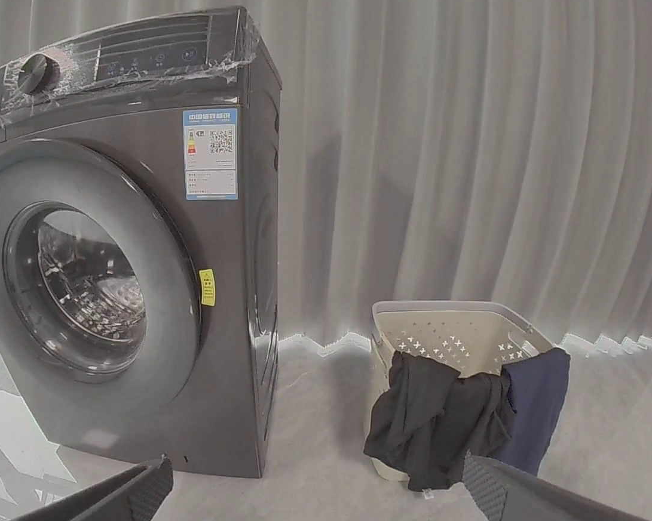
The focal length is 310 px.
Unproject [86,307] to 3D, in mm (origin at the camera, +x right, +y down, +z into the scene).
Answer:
(-466, 79, 507)

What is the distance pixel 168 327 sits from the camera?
0.398 meters

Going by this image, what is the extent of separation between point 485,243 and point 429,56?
2.020 ft

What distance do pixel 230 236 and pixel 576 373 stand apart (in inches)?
54.33

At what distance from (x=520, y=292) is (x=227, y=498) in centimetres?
117.6

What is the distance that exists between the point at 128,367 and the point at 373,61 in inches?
38.60

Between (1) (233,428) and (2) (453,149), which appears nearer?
(1) (233,428)

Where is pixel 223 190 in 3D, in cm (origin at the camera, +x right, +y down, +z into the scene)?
(-12.6, -8.9, 37.6)

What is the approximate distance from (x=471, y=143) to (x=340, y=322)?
732mm

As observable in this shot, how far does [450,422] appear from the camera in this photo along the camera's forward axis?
1.595 ft

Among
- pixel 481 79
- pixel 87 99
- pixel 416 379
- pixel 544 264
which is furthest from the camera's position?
pixel 544 264

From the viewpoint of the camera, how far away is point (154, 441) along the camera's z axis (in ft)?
1.718

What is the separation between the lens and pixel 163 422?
19.76 inches

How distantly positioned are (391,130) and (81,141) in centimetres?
81.2

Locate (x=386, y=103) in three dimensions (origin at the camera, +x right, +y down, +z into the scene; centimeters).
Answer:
(18.4, -48.1, 90.8)

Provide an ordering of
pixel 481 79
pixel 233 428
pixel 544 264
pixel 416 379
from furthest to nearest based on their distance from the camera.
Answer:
pixel 544 264 > pixel 481 79 > pixel 233 428 > pixel 416 379

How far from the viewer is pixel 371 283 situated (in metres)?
1.085

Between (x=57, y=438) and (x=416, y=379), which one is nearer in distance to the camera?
(x=416, y=379)

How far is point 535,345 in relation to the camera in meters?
0.609

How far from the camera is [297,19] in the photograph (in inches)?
30.79

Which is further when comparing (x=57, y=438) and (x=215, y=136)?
(x=57, y=438)

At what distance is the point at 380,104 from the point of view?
0.918 metres

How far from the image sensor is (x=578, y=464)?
1.992 feet
